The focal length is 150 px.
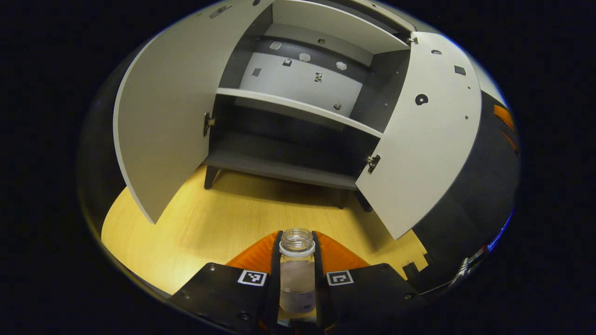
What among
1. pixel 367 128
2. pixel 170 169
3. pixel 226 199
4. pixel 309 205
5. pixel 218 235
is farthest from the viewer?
pixel 309 205

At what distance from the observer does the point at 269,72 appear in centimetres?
43.4

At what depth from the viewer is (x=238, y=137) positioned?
470mm

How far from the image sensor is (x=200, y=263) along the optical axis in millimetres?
193

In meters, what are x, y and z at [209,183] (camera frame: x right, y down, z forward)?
(-0.256, 0.046, 0.379)

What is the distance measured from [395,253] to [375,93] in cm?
62.7

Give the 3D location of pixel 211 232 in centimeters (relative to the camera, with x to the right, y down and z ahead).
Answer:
(-19.8, 16.3, 27.2)

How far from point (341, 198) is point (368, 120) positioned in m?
0.317

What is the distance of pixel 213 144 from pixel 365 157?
440mm

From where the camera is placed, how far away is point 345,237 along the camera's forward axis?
363 millimetres

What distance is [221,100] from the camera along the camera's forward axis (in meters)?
0.310

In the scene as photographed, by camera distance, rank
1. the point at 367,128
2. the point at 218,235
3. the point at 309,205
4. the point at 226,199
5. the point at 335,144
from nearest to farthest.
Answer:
the point at 218,235, the point at 367,128, the point at 226,199, the point at 309,205, the point at 335,144

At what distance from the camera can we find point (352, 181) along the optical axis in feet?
1.396

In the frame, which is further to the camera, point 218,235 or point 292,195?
point 292,195

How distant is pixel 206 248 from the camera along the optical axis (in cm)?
23.2

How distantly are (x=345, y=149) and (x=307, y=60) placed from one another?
1.406ft

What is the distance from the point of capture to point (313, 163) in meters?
0.468

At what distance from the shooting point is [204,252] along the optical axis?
0.221m

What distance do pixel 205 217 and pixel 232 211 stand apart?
0.078m

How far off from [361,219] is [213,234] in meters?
0.438

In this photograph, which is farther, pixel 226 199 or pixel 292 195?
pixel 292 195

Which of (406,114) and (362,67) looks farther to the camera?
(362,67)

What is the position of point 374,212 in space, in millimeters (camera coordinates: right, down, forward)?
(289, 184, 484)
